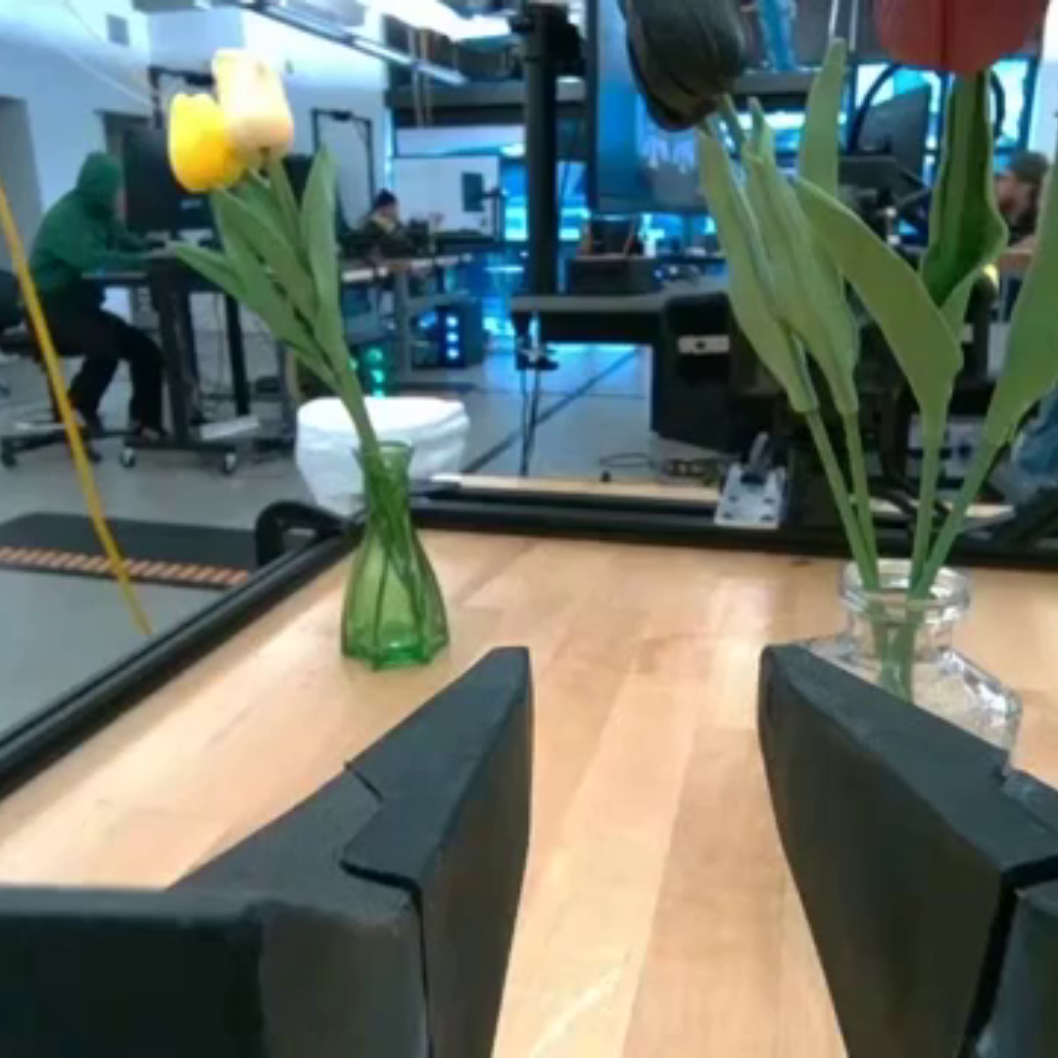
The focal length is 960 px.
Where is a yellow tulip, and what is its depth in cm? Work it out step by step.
Position in the image: (204, 151)
Endpoints: (174, 101), (224, 187)
Size in the image = sqrt((224 - 174)^2 + (187 - 101)^2) = 99 px
Physical size: about 4.8 cm
Distance from the camera = focal length * physical size / size in the image = 960 * 4.8 / 99 = 46.5 cm
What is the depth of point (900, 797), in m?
0.071
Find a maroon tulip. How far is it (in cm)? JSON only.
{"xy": [959, 42], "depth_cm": 20.2}
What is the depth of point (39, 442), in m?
4.761
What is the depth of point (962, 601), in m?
0.333
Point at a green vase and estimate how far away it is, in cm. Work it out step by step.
Position in the image: (392, 601)
Endpoints: (377, 460), (398, 665)
Size in the image = sqrt((398 - 377)^2 + (665 - 460)^2) = 206 px
Physical size: about 12.0 cm
Distance from the camera = focal length * physical size / size in the image = 960 * 12.0 / 206 = 55.9 cm
